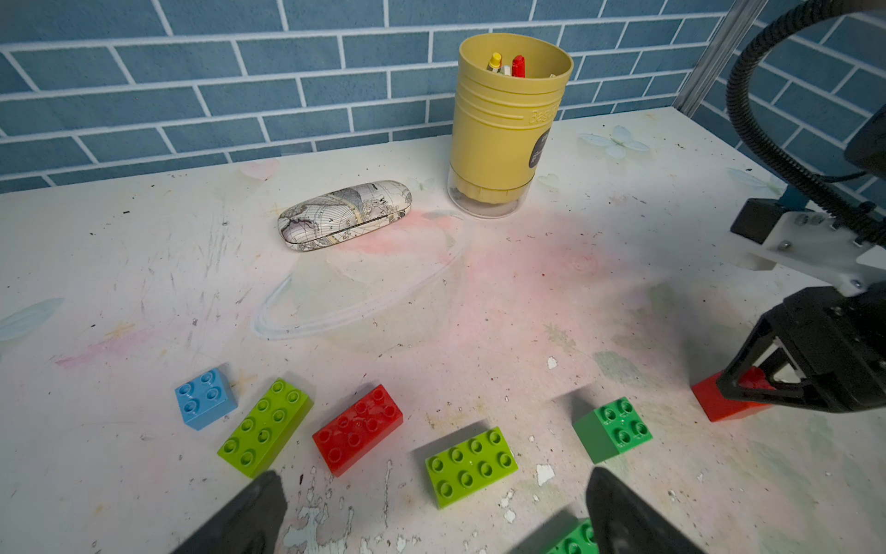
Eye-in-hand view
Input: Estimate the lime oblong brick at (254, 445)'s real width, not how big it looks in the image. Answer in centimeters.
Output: 3.6 cm
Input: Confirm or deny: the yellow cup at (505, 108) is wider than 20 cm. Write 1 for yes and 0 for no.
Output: 0
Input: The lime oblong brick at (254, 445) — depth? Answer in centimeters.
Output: 23.2 cm
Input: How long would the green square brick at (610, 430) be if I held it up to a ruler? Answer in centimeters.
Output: 4.8 cm
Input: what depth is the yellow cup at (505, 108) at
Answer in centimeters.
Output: 30.0 cm
